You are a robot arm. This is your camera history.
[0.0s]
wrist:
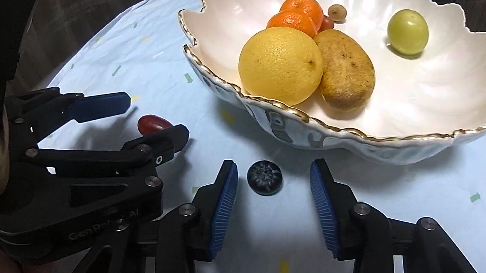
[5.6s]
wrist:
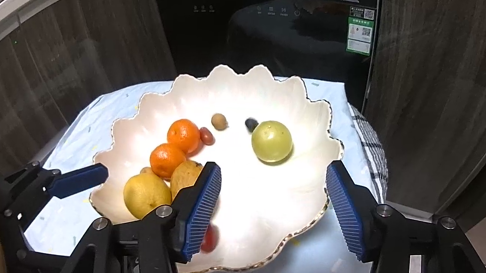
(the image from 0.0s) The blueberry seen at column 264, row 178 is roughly 2.2 cm across.
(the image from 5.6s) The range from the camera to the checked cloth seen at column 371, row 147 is 28.5 cm.
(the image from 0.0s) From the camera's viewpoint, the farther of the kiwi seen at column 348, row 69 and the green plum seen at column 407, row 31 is the green plum.
